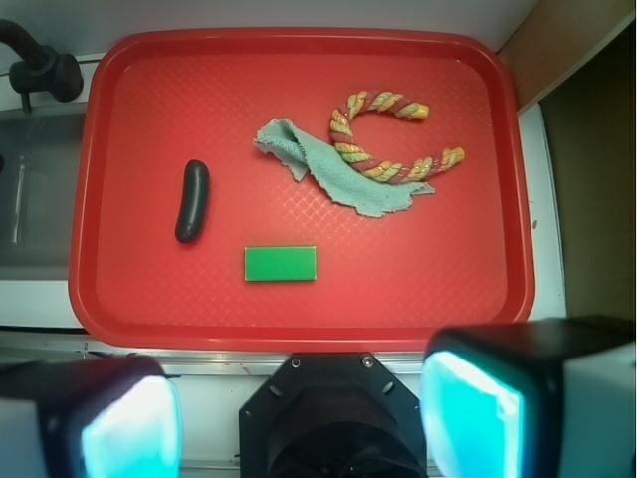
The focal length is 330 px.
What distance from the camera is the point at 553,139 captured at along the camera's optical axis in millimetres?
304

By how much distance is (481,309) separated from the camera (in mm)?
285

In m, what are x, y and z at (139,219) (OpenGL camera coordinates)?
(-0.145, 0.022, -0.288)

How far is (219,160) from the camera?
0.972 ft

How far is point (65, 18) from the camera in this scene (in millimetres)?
272

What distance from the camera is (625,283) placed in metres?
0.236

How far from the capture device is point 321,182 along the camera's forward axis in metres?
0.286

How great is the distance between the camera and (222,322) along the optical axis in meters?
0.277

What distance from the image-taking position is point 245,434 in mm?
244

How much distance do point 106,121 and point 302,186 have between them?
19.3cm

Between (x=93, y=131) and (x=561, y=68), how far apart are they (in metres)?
0.404

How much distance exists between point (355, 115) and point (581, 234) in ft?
0.763

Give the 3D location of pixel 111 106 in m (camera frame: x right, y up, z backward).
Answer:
(-0.181, 0.131, -0.301)

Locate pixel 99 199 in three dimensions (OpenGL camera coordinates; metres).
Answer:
(-0.183, 0.040, -0.287)

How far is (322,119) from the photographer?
0.995ft

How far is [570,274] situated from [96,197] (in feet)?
1.448

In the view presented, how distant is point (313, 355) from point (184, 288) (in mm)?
122

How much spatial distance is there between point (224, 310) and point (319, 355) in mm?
88
